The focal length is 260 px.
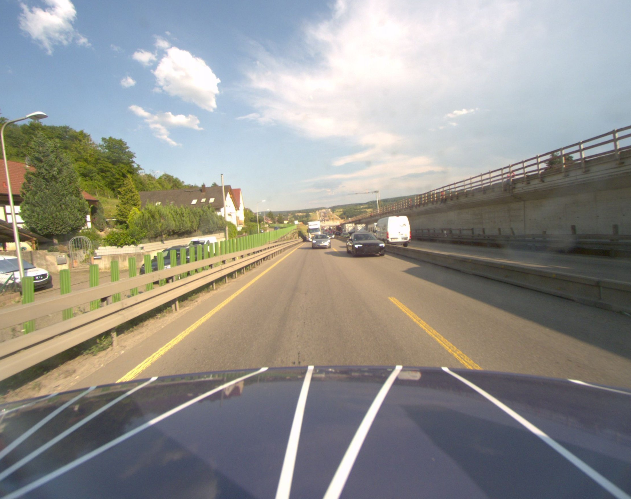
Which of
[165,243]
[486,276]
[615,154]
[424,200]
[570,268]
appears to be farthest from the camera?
[424,200]

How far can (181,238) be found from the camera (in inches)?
958

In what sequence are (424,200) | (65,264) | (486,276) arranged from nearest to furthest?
(486,276) < (65,264) < (424,200)

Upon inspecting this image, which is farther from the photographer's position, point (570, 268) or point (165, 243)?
point (165, 243)

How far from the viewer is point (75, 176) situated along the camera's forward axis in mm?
18791

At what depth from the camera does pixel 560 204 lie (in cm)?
1727

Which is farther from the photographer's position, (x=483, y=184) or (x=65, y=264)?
(x=483, y=184)

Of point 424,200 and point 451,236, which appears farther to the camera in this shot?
point 424,200

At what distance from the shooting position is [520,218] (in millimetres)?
20622

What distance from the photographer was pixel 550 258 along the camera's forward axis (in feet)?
41.2

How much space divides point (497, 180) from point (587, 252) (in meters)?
9.90

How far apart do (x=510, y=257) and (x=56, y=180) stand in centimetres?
2794

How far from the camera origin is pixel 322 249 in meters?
25.1

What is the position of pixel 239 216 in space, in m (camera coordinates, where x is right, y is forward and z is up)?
(-17.38, 58.60, 7.52)

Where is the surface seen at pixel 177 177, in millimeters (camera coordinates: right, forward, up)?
(-34738, 63938, 18024)

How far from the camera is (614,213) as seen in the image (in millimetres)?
14335

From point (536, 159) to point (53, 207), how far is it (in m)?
32.0

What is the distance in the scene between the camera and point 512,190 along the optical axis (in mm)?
19833

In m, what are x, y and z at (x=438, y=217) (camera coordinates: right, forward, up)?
(16.03, 34.04, 4.23)

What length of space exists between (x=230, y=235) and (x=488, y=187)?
3037cm

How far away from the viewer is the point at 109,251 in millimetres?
18172

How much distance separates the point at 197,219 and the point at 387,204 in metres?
38.2

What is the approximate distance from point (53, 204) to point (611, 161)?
3223 cm
